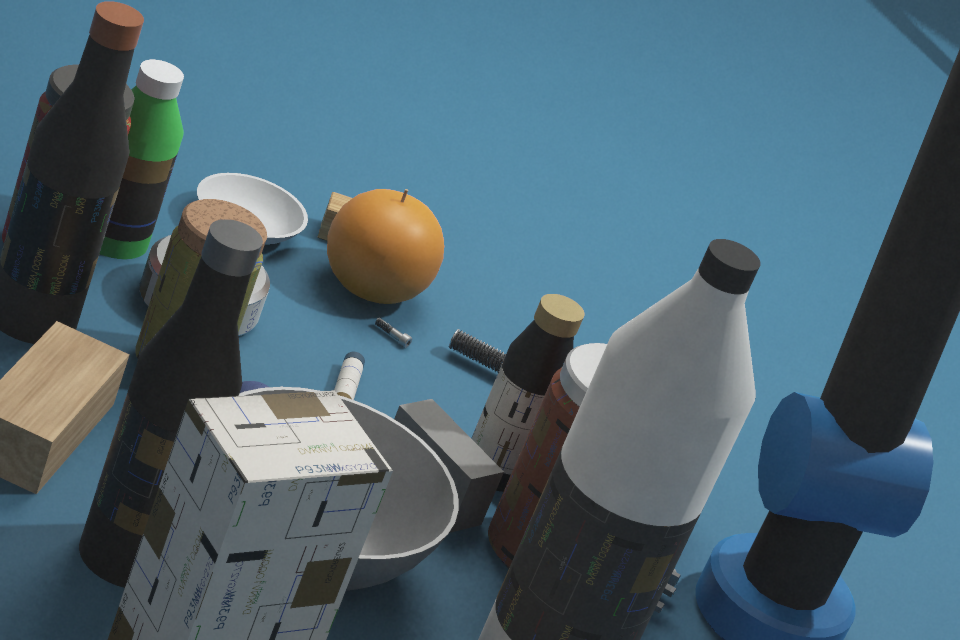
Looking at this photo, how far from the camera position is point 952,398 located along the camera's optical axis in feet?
6.499

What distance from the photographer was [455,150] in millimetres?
2048

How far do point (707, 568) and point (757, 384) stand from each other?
0.300m

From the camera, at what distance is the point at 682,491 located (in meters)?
1.400

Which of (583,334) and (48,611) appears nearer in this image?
(48,611)

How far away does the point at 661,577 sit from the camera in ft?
4.734

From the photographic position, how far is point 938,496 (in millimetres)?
1849

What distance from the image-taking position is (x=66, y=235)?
5.202ft

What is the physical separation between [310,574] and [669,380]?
221 mm

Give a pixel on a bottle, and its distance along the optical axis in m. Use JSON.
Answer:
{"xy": [636, 463], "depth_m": 1.388}

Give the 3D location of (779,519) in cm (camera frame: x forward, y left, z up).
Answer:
(158.8, -18.9, -12.6)

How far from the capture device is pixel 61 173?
1562 millimetres

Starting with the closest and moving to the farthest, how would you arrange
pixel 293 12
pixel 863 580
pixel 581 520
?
pixel 581 520, pixel 863 580, pixel 293 12

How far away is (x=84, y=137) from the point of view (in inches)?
61.20

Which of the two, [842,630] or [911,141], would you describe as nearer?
[842,630]

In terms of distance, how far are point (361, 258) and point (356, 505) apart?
1.498 feet

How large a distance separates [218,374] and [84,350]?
20.6 centimetres

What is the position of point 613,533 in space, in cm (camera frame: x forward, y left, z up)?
(141.2, -7.5, -12.0)
